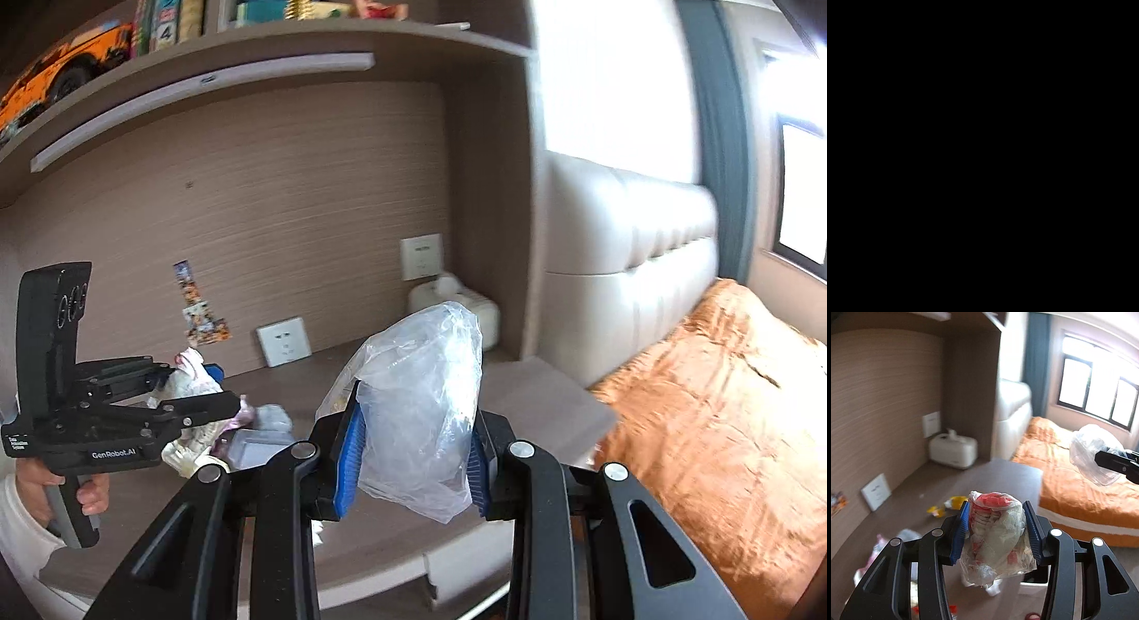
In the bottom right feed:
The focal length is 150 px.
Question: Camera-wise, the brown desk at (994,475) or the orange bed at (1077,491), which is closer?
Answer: brown desk

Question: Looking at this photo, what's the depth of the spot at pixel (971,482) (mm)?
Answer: 471

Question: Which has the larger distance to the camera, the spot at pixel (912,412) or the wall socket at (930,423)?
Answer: wall socket at (930,423)

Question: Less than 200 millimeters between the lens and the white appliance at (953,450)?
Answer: no

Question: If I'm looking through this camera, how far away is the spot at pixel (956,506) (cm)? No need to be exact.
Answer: 36

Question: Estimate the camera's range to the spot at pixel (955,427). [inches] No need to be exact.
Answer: 22

